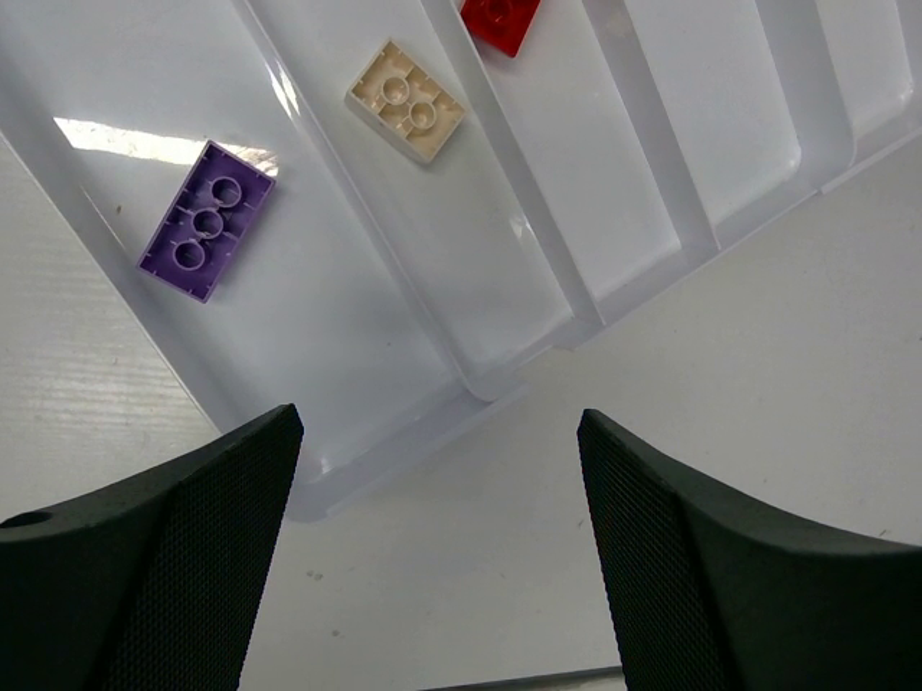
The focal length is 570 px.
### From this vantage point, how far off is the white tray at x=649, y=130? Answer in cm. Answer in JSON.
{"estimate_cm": 30.8}

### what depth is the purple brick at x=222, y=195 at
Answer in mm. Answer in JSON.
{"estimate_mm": 248}

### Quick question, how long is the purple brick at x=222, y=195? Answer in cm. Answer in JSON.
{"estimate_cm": 6.3}

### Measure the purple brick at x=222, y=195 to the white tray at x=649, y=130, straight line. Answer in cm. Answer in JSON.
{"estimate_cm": 22.4}

